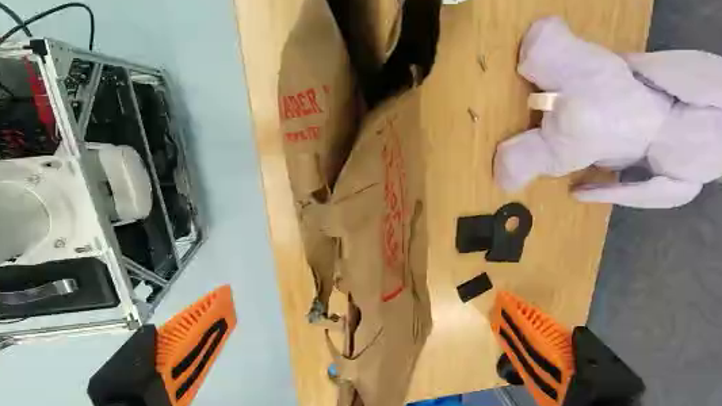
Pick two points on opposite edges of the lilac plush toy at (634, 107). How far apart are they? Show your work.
Actual span ≈ 20.0 cm
Endpoints: (612, 204), (647, 53)
Span in the image = sqrt((647 - 612)^2 + (204 - 53)^2) = 155 px
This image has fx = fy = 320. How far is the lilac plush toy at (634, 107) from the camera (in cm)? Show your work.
Depth = focal length * actual span / span in the image = 320 * 20.0 / 155 = 41.3 cm
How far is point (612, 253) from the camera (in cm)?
62.4
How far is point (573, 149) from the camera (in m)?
0.409
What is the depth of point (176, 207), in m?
0.967
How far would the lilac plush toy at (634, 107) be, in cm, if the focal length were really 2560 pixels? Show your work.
Depth = focal length * actual span / span in the image = 2560 * 20.0 / 155 = 330.3 cm
